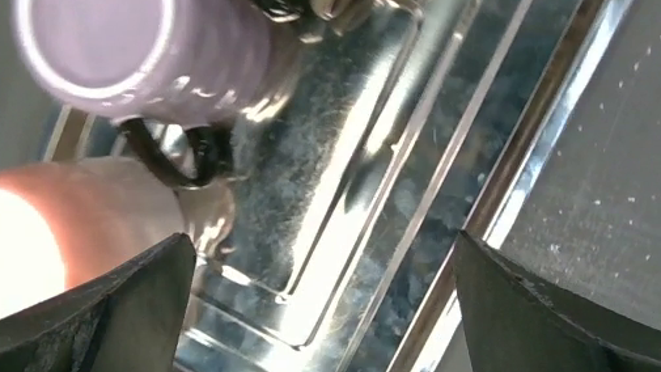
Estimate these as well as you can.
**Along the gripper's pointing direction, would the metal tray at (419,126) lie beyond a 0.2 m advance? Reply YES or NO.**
NO

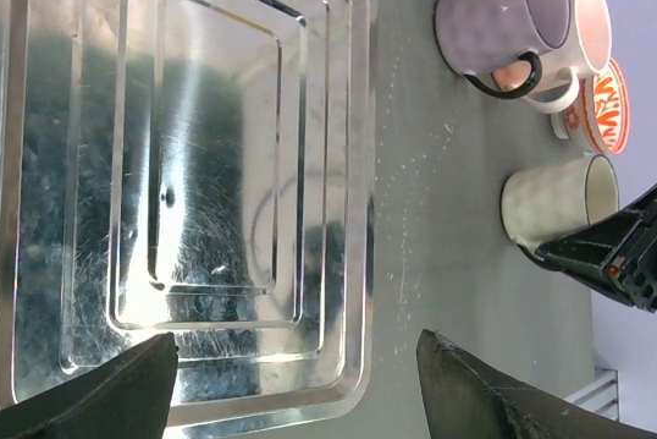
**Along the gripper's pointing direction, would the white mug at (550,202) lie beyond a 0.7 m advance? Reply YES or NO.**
NO

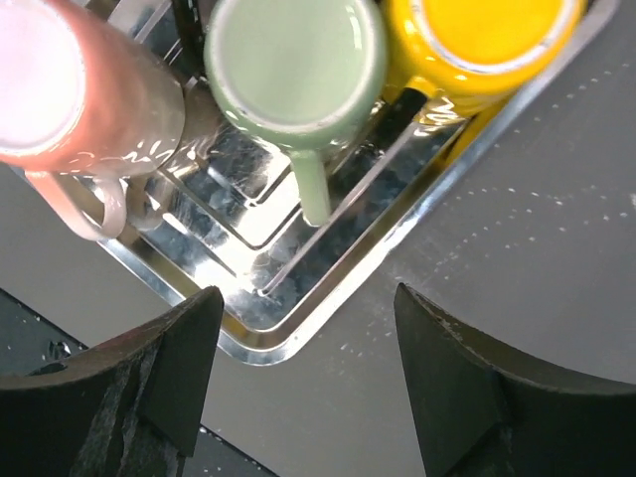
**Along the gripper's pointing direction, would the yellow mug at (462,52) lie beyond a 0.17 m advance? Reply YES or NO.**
NO

